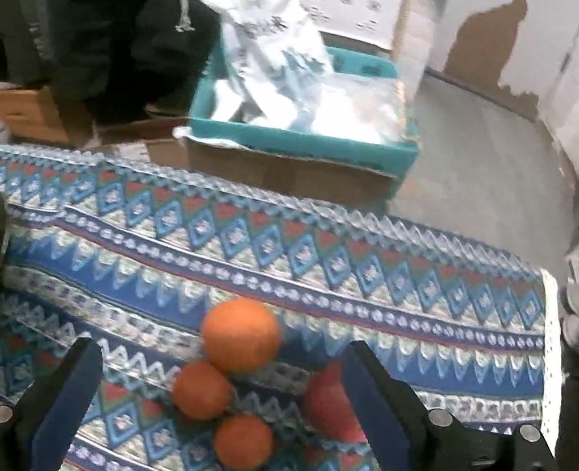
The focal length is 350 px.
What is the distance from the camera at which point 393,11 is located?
573 millimetres

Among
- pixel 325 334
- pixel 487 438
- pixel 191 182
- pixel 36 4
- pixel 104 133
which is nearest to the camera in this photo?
pixel 487 438

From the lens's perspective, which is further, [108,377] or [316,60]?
[316,60]

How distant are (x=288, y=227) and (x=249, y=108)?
29.5cm

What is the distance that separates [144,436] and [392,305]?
0.875 ft

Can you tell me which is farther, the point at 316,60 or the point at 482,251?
the point at 316,60

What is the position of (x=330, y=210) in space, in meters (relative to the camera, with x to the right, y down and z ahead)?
(0.044, -0.026, 0.368)

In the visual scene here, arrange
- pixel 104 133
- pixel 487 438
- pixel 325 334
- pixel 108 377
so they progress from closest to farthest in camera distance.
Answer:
pixel 487 438
pixel 108 377
pixel 325 334
pixel 104 133

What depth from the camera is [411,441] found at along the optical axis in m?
0.07

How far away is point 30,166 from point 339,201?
0.49 m

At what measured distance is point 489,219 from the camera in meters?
0.98

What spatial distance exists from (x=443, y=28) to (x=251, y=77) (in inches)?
48.51

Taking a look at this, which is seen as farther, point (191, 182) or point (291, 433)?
point (191, 182)

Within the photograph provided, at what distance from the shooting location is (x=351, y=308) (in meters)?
0.34

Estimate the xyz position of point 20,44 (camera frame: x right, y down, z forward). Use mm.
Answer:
(-520, -410, 481)

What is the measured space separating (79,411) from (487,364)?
378 millimetres

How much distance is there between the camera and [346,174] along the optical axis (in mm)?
546

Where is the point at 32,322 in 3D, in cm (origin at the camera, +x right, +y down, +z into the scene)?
(-23.3, 8.0, 25.2)

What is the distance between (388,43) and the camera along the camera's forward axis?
0.63 meters

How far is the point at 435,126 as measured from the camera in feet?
3.93

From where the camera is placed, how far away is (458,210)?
97.3 cm

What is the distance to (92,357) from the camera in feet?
0.31

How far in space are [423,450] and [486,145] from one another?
56.18 inches
